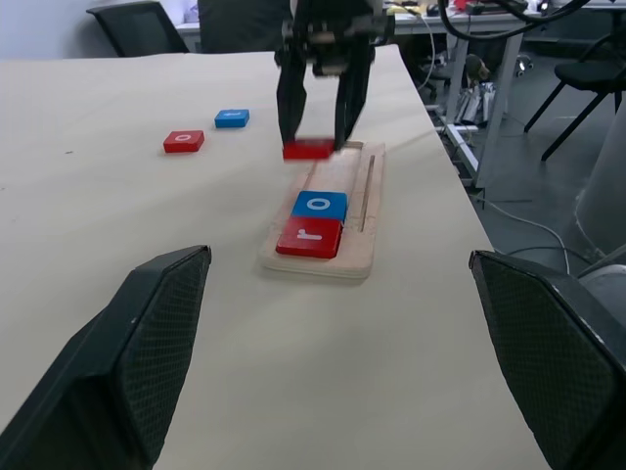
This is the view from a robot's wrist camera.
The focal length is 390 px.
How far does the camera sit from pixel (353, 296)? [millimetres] 179 millimetres
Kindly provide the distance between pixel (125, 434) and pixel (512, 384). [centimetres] 7.6 centimetres
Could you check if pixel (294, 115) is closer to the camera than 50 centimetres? yes
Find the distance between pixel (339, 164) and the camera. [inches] 10.6 inches
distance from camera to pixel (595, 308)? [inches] 2.6 inches
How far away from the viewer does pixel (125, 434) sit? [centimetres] 6.1 centimetres
